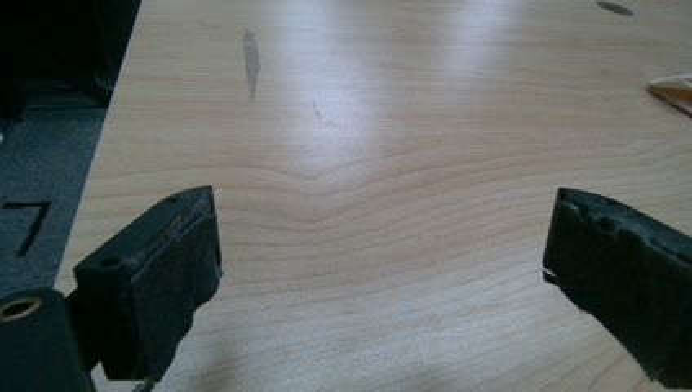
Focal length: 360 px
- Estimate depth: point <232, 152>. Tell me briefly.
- The camera sees point <232, 152> at a depth of 16.8 centimetres.
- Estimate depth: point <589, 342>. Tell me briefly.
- The camera sees point <589, 342> at a depth of 13.0 centimetres.
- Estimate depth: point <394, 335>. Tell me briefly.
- The camera sees point <394, 335> at a depth of 12.0 centimetres.
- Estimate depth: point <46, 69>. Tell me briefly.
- The camera sees point <46, 69> at a depth of 89.7 centimetres.
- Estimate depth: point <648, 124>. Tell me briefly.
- The camera sees point <648, 124> at a depth of 25.3 centimetres.
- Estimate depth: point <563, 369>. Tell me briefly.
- The camera sees point <563, 369> at a depth of 12.1 centimetres.
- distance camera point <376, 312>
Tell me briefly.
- Point <376, 312> has a depth from the camera of 12.5 centimetres.
